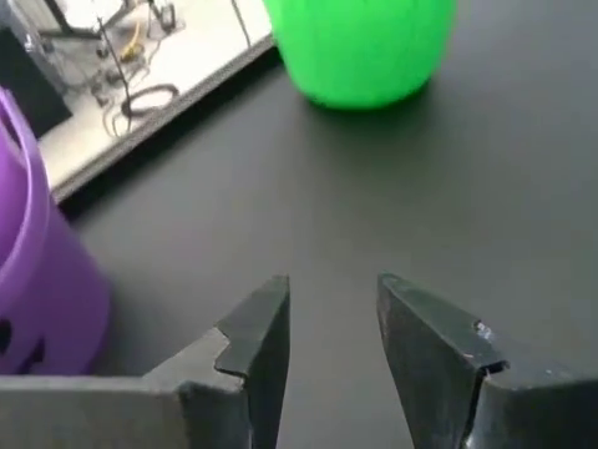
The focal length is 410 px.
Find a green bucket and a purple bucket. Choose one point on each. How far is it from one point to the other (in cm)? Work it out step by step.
Green bucket: at (361, 48), depth: about 24.7 cm
Purple bucket: at (1, 293), depth: about 14.2 cm
Gap in the image plane: about 19.8 cm
Depth gap = 24.7 - 14.2 = 10.5 cm
Distance = sqrt(gap in the image plane^2 + depth gap^2) = sqrt(19.8^2 + 10.5^2) = 22.4 cm
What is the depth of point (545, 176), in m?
0.228
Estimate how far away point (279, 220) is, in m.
0.247
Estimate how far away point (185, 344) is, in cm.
20.6
